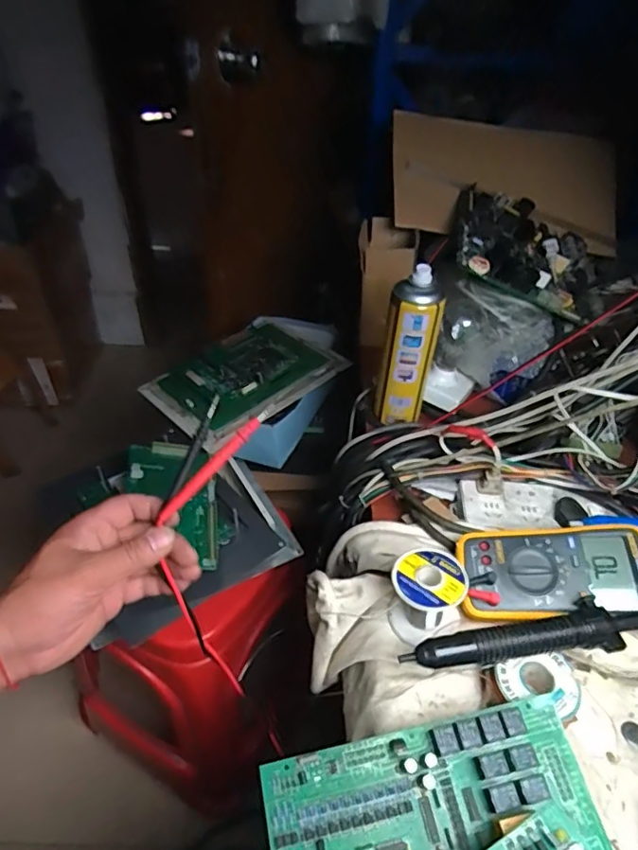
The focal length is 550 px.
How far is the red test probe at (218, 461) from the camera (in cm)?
41.4
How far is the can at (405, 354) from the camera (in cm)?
69.1
